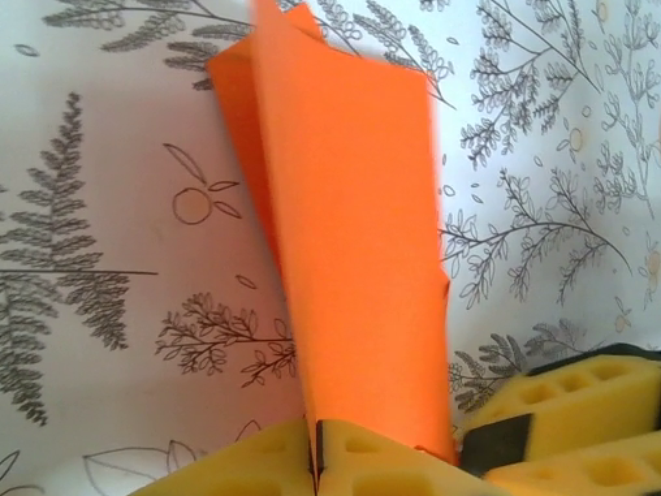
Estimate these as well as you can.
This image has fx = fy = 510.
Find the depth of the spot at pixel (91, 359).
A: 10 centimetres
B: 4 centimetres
A
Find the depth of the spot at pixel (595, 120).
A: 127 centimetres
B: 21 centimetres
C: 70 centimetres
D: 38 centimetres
B
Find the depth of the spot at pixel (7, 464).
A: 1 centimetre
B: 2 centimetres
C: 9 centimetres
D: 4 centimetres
C
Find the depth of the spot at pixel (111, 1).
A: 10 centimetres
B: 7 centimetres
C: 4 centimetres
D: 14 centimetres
A
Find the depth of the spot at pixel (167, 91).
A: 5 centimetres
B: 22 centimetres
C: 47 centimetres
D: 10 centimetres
D
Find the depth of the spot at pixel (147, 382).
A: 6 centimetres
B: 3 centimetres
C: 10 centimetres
C
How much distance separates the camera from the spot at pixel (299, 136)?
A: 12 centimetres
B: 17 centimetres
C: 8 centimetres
A
